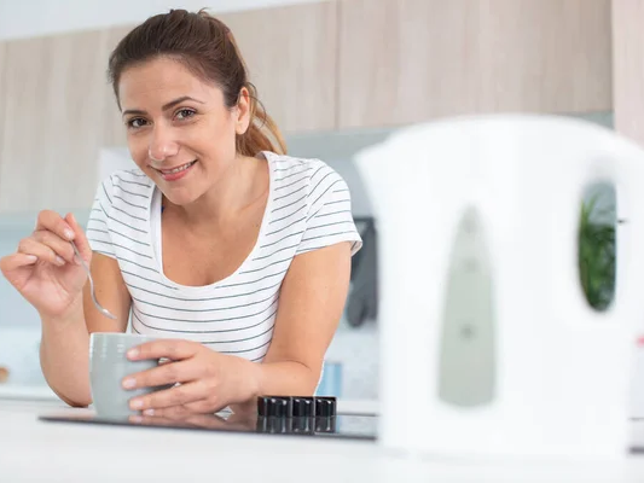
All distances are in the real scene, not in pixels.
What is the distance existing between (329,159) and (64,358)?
236 centimetres

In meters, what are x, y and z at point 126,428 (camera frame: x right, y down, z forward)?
(-0.14, 0.14, 0.62)

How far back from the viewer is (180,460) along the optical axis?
0.44 metres

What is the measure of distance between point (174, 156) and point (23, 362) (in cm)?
287

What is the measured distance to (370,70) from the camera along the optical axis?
3017mm

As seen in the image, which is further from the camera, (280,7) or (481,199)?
(280,7)

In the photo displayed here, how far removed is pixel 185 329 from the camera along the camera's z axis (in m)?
1.41

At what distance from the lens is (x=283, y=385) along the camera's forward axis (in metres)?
1.12

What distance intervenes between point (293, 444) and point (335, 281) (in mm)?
821

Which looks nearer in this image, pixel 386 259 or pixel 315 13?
pixel 386 259

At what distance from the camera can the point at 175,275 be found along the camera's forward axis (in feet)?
4.80

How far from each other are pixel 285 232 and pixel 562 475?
0.99m

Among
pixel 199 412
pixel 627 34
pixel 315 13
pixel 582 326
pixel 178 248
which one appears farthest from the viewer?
pixel 315 13

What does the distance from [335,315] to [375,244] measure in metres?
1.93

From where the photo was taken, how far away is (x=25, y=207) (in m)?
3.58

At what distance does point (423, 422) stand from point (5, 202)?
11.4 ft

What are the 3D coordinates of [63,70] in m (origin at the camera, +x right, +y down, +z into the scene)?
(-1.08, -0.72, 3.57)

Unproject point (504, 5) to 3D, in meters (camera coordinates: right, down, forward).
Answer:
(0.61, -0.79, 2.86)

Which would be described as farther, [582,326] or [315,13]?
[315,13]

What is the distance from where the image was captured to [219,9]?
3656mm

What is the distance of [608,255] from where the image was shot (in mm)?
2559

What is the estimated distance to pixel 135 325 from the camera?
4.90 feet

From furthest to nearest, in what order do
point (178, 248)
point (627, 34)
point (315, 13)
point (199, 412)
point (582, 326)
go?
point (315, 13)
point (627, 34)
point (178, 248)
point (199, 412)
point (582, 326)
